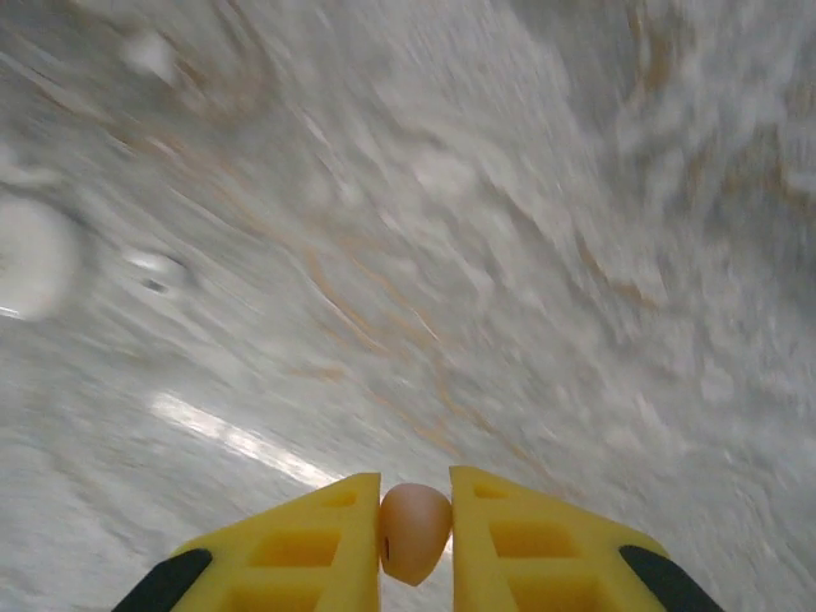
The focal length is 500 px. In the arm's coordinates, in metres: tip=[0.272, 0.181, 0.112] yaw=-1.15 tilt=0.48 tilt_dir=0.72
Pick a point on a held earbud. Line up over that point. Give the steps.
Held earbud: at (415, 533)
Going straight down, the gripper lands at: (415, 495)
Offset right in the picture ≈ 0.001 m
Offset up in the picture ≈ -0.005 m
Picture right, in the arm's axes = (cos(yaw), sin(yaw)) = (cos(-1.15), sin(-1.15)) = (0.408, -0.913)
Picture up, in the arm's axes = (-sin(yaw), cos(yaw)) = (0.913, 0.408)
Move = offset right × picture right + offset up × picture up = 0.001 × (0.408, -0.913) + (-0.005) × (0.913, 0.408) = (-0.004, -0.003) m
New position = tip + move = (0.272, 0.181) + (-0.004, -0.003) = (0.268, 0.178) m
Distance to move = √((-0.004)² + (-0.003)²) = 0.005 m
Lined up before moving (within 0.02 m)? 0.005 < 0.02, so yes
